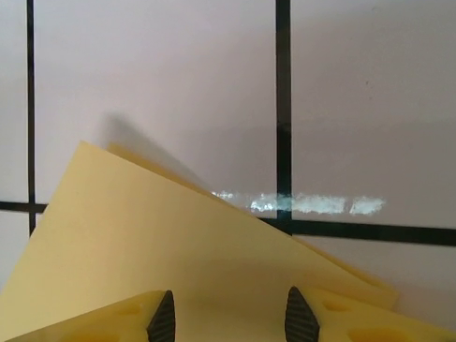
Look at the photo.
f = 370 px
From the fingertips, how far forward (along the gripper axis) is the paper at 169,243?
2.1 cm
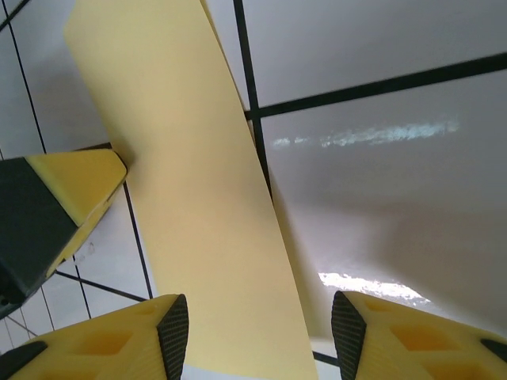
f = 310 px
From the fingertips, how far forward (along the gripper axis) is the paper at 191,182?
6.7 cm
